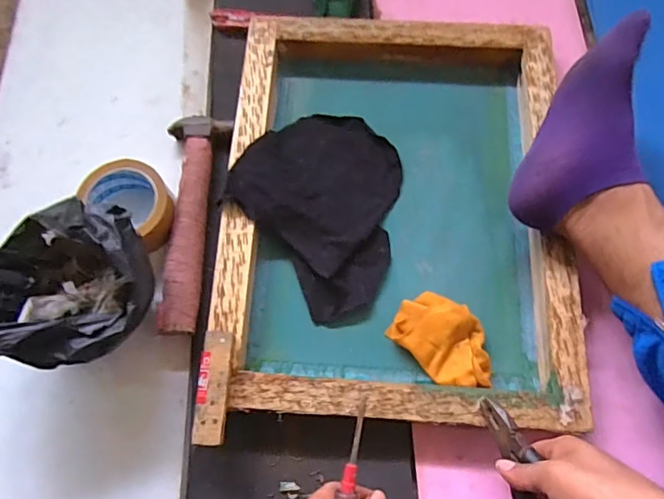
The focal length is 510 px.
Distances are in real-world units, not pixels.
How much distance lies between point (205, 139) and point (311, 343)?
0.265m

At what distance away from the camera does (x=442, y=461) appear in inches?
19.88

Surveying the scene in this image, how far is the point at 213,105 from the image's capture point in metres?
0.630

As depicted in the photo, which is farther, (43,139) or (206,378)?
(43,139)

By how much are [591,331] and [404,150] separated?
0.290 metres

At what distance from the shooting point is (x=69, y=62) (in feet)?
2.118

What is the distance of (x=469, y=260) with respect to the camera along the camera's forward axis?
0.574 m

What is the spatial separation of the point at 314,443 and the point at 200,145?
0.351 meters

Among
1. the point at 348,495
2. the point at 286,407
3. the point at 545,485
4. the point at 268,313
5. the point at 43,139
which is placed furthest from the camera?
the point at 43,139

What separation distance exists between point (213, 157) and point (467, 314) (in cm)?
33.0

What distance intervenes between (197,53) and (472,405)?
526 mm

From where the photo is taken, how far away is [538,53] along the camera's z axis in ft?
2.000

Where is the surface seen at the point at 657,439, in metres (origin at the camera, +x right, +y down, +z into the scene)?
(0.319, 0.186, 0.499)

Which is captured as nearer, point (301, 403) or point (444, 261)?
point (301, 403)

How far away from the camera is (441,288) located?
0.565 metres

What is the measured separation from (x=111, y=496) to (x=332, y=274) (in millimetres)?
309

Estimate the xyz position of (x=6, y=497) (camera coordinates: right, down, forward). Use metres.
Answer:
(-0.316, 0.242, 0.496)

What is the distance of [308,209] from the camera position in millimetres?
574

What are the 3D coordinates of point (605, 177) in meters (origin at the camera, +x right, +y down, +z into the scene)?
(0.262, -0.069, 0.489)

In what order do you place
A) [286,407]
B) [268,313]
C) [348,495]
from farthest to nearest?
1. [268,313]
2. [286,407]
3. [348,495]

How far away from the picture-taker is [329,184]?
0.584 metres

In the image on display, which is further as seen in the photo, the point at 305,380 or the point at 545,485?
the point at 305,380

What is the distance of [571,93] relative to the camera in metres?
0.514
